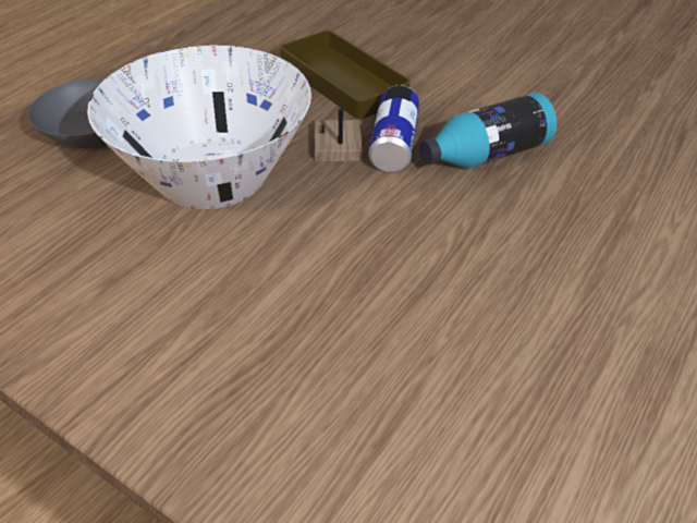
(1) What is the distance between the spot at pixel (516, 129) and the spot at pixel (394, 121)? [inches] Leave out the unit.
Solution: 6
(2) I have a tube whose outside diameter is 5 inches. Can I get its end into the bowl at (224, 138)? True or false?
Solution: True.
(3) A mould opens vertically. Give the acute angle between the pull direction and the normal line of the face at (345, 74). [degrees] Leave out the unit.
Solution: 0
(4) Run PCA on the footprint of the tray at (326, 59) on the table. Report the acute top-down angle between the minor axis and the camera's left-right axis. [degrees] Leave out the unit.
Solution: 38
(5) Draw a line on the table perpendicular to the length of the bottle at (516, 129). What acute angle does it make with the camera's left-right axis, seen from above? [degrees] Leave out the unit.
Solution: 61
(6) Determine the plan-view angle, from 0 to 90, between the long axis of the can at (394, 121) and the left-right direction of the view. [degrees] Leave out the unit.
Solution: 81
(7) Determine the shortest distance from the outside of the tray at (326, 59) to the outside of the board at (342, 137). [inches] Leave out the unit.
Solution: 1
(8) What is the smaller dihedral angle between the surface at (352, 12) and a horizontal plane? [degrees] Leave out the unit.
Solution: 0
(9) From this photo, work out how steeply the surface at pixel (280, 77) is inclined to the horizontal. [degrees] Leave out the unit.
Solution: 64
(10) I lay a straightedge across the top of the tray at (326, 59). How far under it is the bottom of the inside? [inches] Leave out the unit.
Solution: 1
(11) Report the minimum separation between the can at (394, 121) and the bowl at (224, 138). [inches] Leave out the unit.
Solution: 4
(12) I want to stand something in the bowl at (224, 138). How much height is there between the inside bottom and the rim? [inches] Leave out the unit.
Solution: 4
